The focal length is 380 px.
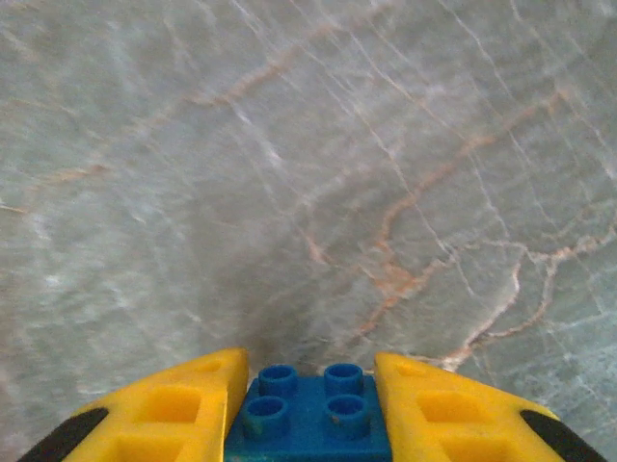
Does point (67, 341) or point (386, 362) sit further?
point (67, 341)

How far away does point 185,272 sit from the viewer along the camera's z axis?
0.365ft

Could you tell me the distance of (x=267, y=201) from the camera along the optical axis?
0.108 m

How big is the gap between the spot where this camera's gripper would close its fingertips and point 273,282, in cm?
2.7

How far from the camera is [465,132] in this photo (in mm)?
103

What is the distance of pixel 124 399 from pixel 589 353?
114 millimetres

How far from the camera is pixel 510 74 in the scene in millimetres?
101

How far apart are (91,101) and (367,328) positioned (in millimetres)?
106

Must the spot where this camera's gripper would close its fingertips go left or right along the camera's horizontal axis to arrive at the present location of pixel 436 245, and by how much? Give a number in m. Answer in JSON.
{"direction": "right", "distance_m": 0.034}

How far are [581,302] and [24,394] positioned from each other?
167mm

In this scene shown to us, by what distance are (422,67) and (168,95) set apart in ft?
0.241

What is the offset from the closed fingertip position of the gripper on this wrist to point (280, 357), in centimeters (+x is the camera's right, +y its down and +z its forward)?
(-1.0, 0.2, 1.6)

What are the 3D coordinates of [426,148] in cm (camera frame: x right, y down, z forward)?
(3.1, -2.2, 10.4)

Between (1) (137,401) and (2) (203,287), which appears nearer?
(1) (137,401)

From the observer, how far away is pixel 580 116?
3.92 inches

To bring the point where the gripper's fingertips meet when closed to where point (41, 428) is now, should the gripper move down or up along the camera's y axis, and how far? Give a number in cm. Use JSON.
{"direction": "down", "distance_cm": 2.8}

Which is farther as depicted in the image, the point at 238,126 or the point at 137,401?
the point at 238,126

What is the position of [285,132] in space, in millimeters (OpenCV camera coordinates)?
(-8, -27, 107)

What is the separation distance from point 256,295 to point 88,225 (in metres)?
0.056

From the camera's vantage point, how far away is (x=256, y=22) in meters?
0.107

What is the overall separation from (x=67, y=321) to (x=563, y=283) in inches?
5.70

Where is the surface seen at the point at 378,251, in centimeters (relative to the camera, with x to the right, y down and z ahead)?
(1.8, 0.7, 10.6)

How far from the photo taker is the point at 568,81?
0.327ft

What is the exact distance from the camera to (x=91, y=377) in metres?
0.115

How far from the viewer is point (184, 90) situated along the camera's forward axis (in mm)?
110
